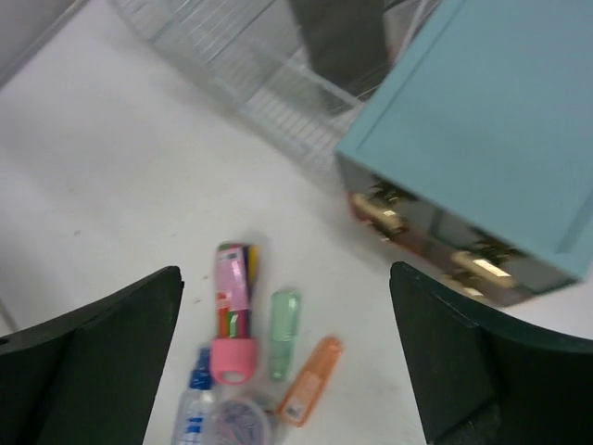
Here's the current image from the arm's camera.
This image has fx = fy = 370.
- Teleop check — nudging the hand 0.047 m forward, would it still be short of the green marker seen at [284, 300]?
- Yes
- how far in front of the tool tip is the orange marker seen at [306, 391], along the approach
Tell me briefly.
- Close to 0.016 m.
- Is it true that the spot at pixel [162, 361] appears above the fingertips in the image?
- No.
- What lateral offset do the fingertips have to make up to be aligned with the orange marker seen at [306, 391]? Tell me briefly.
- Probably 0.012 m to the right.
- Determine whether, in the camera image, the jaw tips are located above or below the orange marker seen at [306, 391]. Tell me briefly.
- The jaw tips appear above the orange marker seen at [306, 391] in the camera image.
